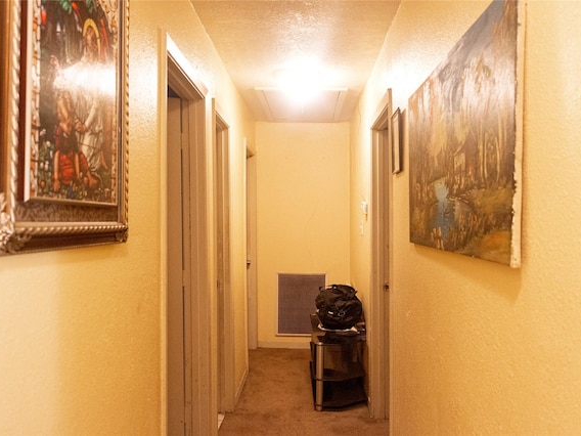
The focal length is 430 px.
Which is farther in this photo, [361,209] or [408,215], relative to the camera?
[361,209]

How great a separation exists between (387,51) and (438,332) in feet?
5.30

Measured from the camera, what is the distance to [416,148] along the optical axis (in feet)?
5.51

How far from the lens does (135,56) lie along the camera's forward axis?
4.50ft

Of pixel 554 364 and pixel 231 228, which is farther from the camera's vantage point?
pixel 231 228

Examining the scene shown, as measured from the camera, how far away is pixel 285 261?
14.7 ft

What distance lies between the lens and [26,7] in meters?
0.78

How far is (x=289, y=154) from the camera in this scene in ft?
14.6

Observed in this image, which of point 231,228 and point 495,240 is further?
point 231,228

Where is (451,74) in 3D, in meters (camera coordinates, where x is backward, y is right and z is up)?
(-1.26, 0.47, 0.42)

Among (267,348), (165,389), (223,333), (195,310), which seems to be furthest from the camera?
(267,348)

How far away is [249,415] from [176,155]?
1.89 meters

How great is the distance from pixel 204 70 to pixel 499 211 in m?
1.82

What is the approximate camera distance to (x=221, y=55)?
2706mm

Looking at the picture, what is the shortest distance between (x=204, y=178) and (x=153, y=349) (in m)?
1.03

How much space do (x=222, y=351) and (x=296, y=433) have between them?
722mm

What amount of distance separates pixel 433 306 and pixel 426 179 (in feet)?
1.50

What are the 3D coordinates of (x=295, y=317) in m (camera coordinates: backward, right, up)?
(-4.47, 0.05, -1.03)

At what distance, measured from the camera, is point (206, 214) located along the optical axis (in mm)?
2329

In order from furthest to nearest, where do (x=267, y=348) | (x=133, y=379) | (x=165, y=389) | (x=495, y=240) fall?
(x=267, y=348), (x=165, y=389), (x=133, y=379), (x=495, y=240)

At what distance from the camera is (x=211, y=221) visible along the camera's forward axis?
2.43m

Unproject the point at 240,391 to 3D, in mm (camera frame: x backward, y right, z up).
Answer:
(-3353, -387, -1351)

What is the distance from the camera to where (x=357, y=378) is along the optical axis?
332cm
